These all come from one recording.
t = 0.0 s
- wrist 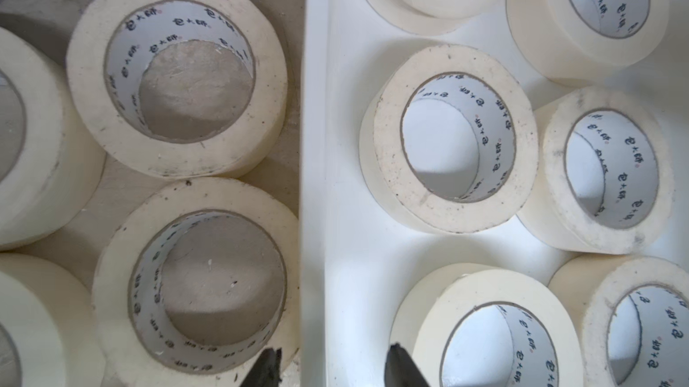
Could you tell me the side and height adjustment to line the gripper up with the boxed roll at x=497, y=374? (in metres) 0.116 metres to the right and 0.117 metres down in the gripper frame.
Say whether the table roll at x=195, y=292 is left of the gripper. Yes
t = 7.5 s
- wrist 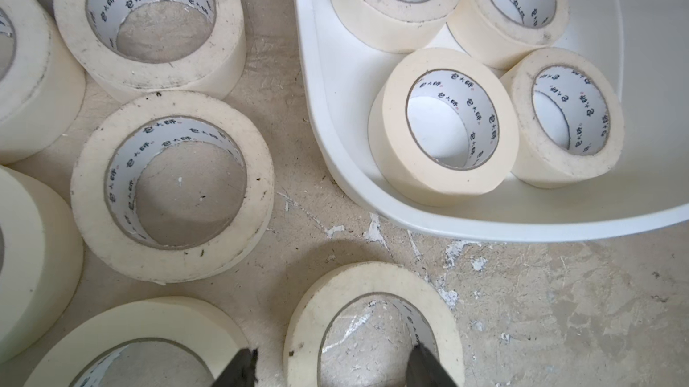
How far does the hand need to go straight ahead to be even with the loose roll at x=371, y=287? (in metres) 0.085 metres more.
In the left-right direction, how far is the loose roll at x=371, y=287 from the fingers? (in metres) Around 0.022 metres to the right.
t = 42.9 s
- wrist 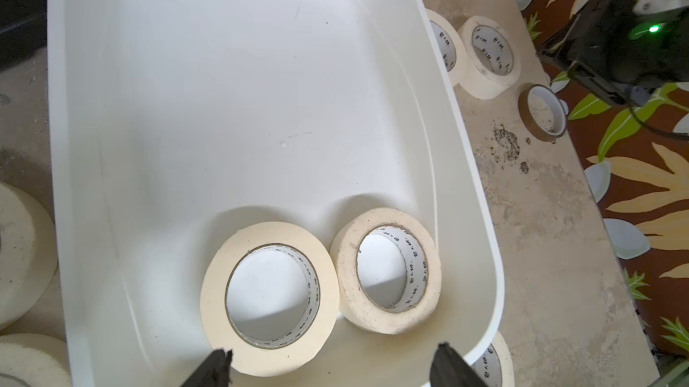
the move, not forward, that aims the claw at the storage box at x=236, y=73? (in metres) Correction is 0.111 metres to the left and 0.052 metres up.
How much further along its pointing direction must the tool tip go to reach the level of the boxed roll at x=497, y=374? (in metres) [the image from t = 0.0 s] Roughly 0.076 metres ahead of the tips.
